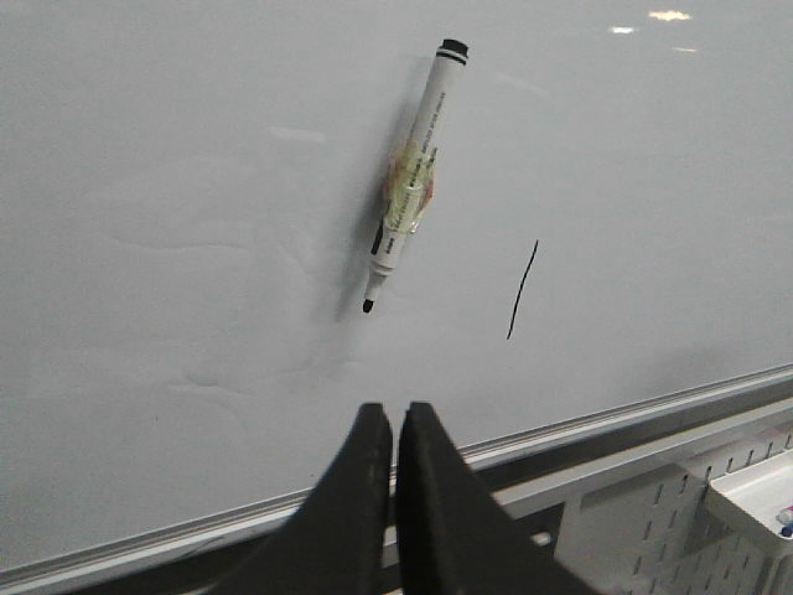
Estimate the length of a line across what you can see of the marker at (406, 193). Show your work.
True span ≈ 12.5 cm
Opposite edges: (383, 283), (447, 38)
Span in pixels = √((447 - 383)² + (283 - 38)²) = 253 px
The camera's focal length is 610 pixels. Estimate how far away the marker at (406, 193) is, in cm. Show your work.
Distance = focal length × true span / span in pixels = 610 × 12.5 / 253 = 30.1 cm
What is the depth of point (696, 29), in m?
0.398
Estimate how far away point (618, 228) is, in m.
0.418
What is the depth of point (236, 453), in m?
0.312
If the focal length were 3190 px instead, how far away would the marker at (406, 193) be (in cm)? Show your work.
Distance = focal length × true span / span in pixels = 3190 × 12.5 / 253 = 157.6 cm
